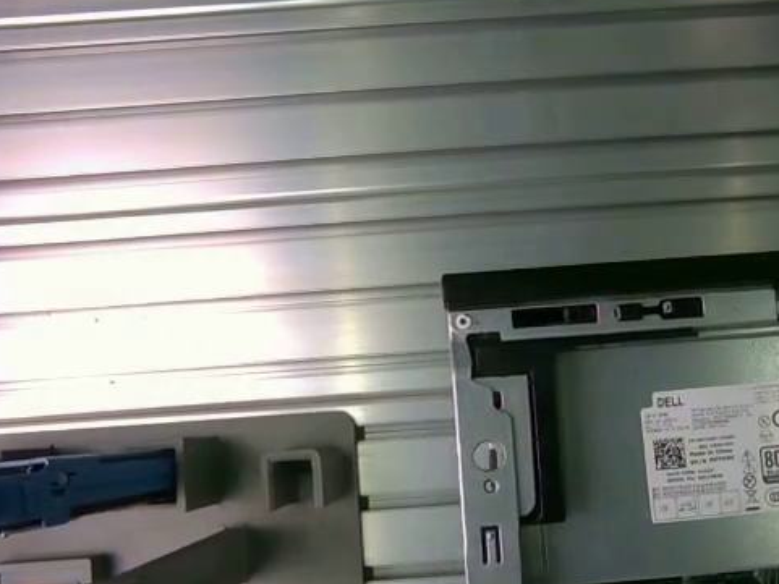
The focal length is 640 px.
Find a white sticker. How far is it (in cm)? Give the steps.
Pixel: (734, 450)
Edges: (756, 386), (768, 510)
Size in pixels = sqrt((768 - 756)^2 + (510 - 386)^2) = 125 px
Physical size: about 4.1 cm
Distance from the camera = focal length * physical size / size in pixels = 640 * 4.1 / 125 = 21.0 cm
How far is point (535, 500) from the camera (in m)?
0.195
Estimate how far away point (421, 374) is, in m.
0.368
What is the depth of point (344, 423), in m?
0.361
